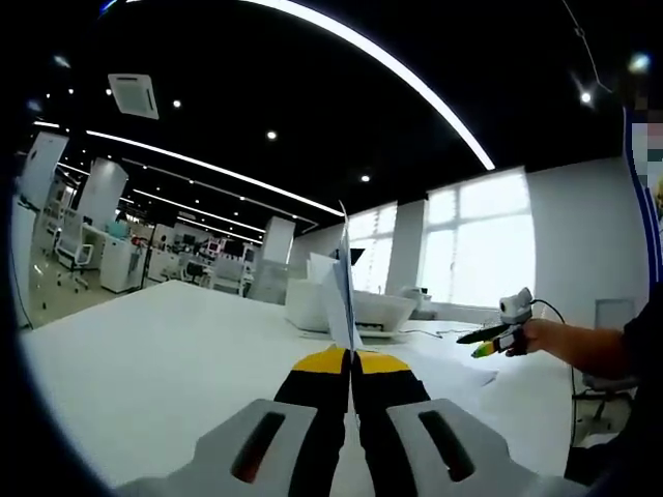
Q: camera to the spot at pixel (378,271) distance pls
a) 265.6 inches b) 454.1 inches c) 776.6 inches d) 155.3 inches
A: d)
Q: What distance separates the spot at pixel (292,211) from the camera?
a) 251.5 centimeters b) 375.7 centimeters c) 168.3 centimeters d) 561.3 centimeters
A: d)
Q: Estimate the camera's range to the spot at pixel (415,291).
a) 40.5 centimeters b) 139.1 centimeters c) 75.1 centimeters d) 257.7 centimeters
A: d)
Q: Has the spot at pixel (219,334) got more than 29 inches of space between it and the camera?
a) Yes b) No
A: b)
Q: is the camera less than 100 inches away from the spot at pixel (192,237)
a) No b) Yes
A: a)
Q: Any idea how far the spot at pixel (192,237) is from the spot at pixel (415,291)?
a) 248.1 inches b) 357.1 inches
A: a)
